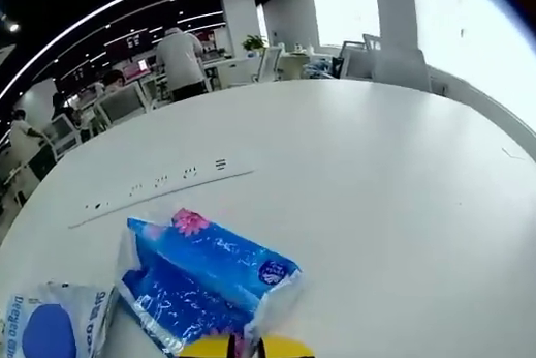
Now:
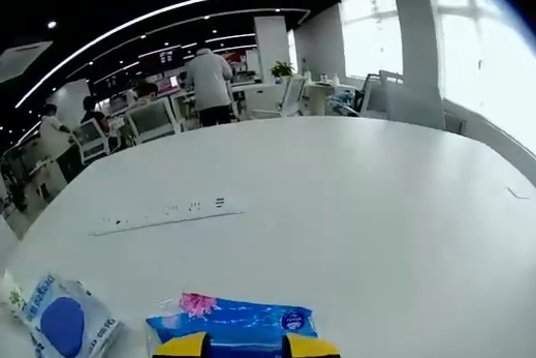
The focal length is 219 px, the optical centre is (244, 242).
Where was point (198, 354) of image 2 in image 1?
on the gripper
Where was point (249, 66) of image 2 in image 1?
[218, 44]
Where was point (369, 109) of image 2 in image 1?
[348, 75]
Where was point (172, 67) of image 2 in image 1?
[140, 51]
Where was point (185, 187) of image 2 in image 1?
[147, 163]
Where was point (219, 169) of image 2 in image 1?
[190, 136]
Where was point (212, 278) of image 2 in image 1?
hidden
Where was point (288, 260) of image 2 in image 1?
[302, 249]
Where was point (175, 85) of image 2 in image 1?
[144, 68]
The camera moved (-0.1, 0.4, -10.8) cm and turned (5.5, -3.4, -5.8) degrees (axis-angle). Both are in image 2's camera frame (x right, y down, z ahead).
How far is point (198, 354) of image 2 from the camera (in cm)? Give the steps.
Same point in image 1: it moves with the camera, so can't triangulate
Estimated depth ≈ 8.3 cm
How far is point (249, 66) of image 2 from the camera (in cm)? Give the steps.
Same point in image 1: (218, 44)
Lens distortion: too large to triangulate
Estimated depth ≈ 379.9 cm
